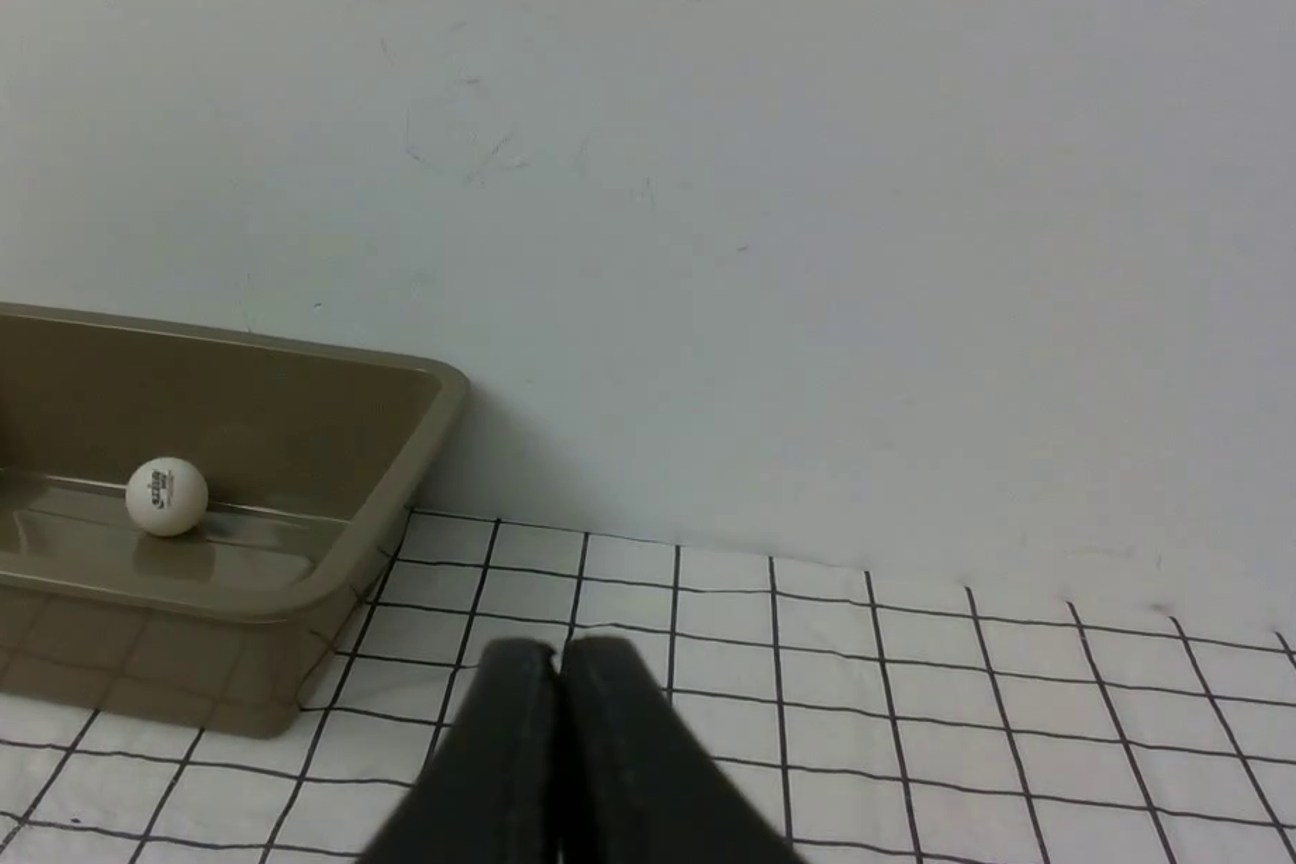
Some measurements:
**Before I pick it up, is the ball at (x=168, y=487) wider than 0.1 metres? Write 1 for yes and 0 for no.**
0

